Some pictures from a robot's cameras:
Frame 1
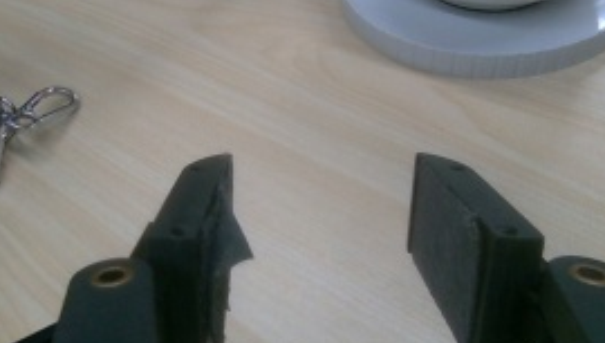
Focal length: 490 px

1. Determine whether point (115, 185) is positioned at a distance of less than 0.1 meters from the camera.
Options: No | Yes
No
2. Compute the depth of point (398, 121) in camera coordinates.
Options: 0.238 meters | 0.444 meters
0.238 meters
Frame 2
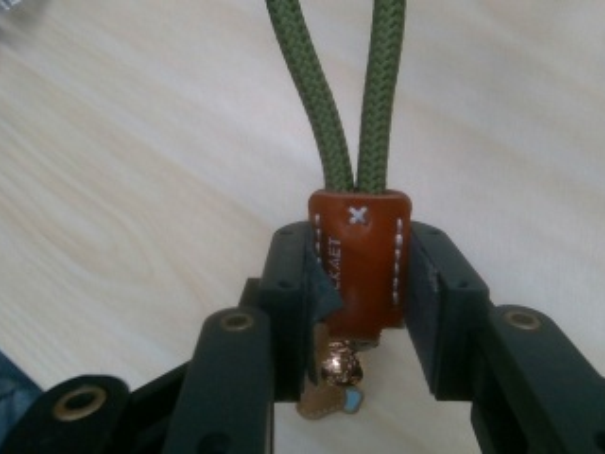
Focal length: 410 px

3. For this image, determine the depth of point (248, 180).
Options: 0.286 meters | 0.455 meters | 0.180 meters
0.180 meters
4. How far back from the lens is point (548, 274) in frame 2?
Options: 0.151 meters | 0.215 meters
0.151 meters
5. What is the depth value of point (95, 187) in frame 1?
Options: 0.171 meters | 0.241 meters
0.241 meters
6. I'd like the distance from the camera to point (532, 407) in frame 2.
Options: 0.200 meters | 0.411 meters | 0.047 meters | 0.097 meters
0.047 meters
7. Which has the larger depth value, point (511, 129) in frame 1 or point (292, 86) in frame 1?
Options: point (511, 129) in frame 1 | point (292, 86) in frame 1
point (292, 86) in frame 1
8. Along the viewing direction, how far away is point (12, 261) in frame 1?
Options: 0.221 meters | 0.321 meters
0.221 meters
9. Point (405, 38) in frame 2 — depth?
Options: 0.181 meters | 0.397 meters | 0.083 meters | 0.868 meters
0.181 meters
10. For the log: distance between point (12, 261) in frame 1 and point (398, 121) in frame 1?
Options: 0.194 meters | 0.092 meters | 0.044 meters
0.194 meters
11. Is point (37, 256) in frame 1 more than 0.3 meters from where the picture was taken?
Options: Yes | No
No
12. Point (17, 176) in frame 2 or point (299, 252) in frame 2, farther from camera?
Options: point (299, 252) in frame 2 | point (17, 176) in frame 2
point (17, 176) in frame 2
